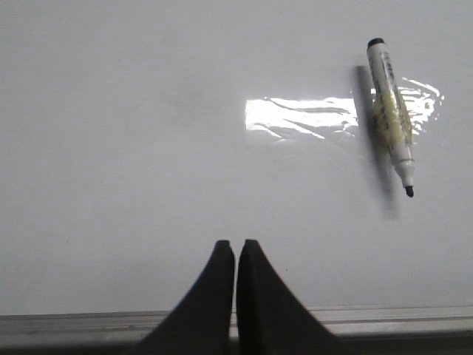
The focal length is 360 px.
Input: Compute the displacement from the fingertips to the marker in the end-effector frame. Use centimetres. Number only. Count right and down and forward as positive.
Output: [11.6, -0.9, 16.5]
